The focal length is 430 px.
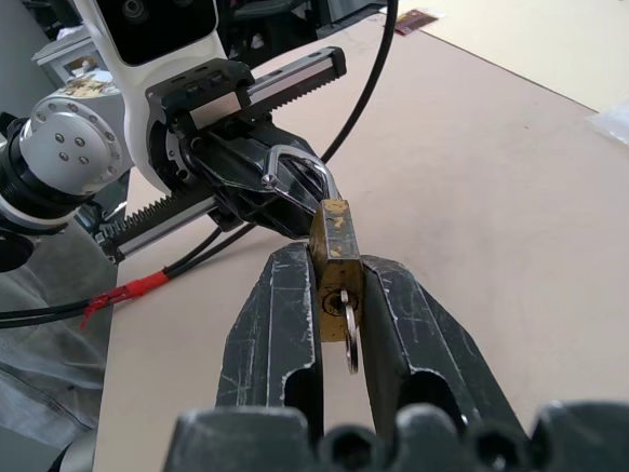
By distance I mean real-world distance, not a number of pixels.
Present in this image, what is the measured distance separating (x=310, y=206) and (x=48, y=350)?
577mm

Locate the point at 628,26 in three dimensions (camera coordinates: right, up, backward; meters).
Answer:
(0.278, 0.186, -0.389)

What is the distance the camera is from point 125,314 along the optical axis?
314 mm

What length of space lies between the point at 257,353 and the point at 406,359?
22mm

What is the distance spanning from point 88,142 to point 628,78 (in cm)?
38.1

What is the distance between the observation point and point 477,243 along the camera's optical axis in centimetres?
25.9

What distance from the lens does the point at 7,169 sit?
253 millimetres

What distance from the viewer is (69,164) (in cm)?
24.5

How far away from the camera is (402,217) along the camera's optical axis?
29.5cm

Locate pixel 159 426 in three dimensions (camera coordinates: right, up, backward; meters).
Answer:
(-0.087, -0.107, -0.235)

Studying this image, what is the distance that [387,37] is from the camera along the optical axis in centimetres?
24.6

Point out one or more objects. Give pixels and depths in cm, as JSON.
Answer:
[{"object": "brass padlock", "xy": [331, 259], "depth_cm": 8.7}, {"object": "small silver key", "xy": [349, 331], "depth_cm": 8.4}]

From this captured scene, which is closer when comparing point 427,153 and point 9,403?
point 427,153

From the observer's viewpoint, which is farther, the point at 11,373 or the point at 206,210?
the point at 11,373

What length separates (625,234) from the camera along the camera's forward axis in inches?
9.15

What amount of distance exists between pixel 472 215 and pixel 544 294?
0.07 meters

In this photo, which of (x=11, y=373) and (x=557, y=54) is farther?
(x=11, y=373)

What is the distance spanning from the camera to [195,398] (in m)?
0.24
